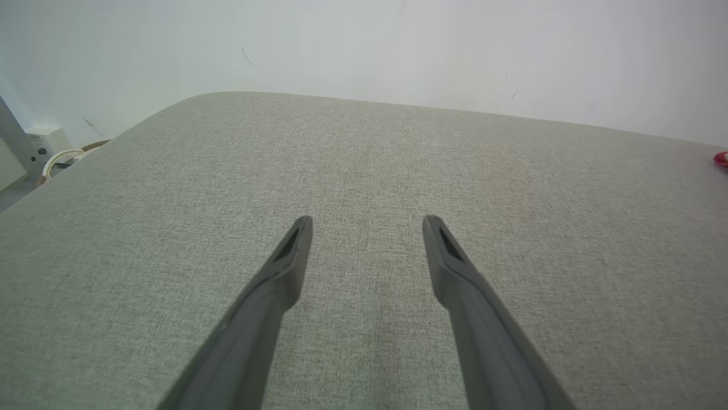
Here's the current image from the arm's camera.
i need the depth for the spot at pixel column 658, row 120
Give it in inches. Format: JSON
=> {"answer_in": 21.8}
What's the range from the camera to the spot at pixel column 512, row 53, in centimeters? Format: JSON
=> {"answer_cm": 51.1}
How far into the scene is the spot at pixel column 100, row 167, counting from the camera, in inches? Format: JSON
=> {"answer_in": 9.8}
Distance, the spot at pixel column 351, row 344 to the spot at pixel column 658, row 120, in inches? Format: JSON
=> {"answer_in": 32.2}
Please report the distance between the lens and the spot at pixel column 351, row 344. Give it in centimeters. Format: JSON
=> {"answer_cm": 14.5}
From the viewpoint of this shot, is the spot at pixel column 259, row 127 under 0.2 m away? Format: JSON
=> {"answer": false}
